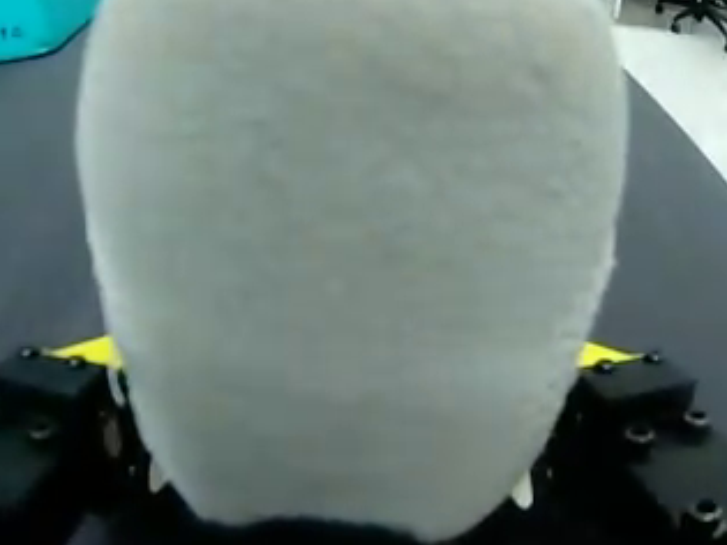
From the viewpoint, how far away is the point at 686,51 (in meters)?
2.054

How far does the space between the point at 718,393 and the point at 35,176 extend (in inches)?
11.36

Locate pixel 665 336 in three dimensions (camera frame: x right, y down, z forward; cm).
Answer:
(10.0, 2.7, 14.0)

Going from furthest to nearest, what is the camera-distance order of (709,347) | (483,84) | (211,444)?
(709,347)
(211,444)
(483,84)

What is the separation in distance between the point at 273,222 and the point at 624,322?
0.139m

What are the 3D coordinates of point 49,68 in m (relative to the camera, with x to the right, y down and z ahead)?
(-0.223, -0.133, 0.269)

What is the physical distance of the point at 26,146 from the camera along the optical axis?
0.205 m

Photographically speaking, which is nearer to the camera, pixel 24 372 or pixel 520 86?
pixel 520 86

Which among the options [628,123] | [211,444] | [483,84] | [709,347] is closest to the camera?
[483,84]

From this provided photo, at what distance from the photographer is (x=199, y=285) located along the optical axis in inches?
1.97

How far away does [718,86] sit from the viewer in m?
1.806

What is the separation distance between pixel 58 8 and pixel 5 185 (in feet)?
0.635

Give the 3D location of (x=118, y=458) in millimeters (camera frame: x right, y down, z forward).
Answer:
(-43, 37, 78)

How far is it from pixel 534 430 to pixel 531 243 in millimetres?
32

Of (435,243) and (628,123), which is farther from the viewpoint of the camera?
(628,123)

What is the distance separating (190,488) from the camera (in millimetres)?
69

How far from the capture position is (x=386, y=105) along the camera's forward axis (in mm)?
41

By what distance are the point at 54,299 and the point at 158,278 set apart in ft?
0.419

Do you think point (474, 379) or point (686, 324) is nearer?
point (474, 379)

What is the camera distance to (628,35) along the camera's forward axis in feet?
7.028

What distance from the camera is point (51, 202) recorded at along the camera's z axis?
0.178 meters

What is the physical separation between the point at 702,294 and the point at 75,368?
191 mm

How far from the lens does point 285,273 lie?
0.049 m
